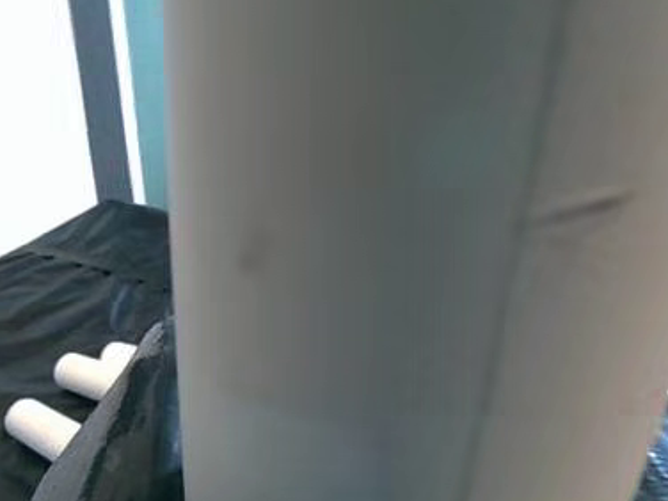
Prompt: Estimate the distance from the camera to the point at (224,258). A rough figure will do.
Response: ~5 cm

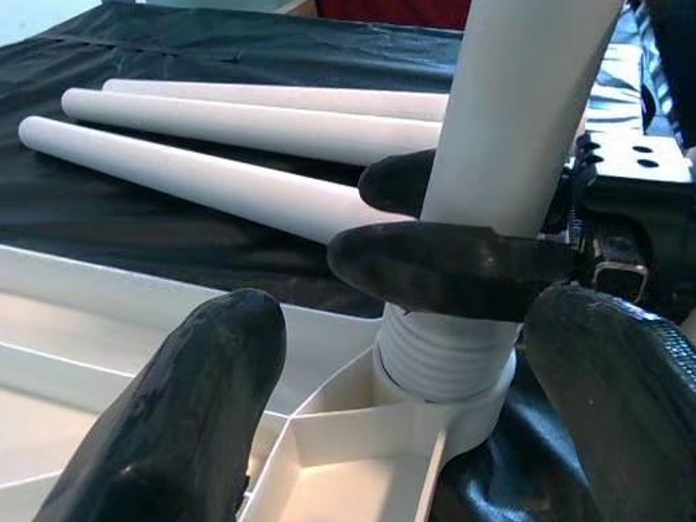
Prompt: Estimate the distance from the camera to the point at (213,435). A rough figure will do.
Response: ~7 cm

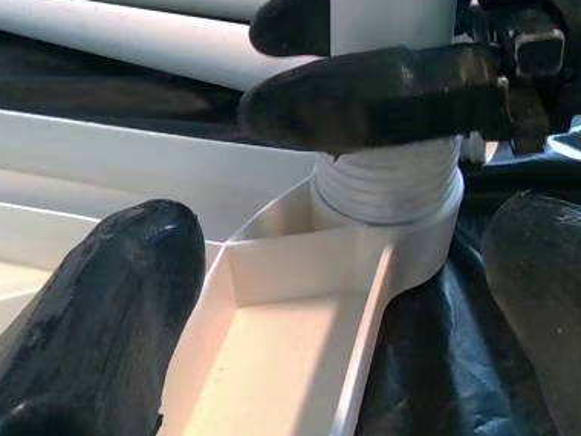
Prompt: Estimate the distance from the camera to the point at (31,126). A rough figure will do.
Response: ~28 cm

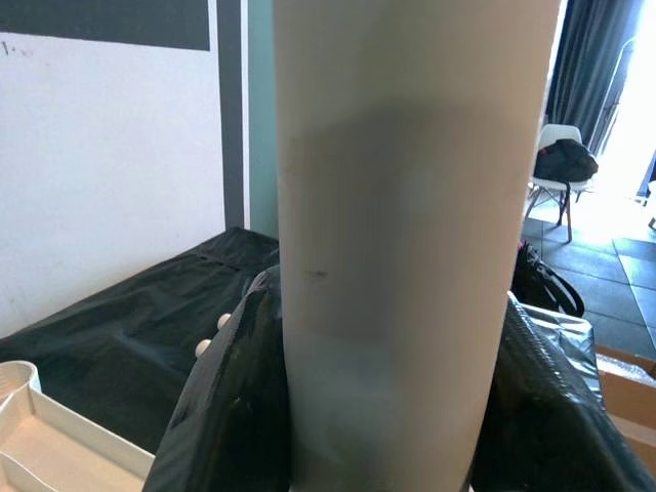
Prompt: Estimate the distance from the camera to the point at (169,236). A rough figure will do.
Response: ~81 cm

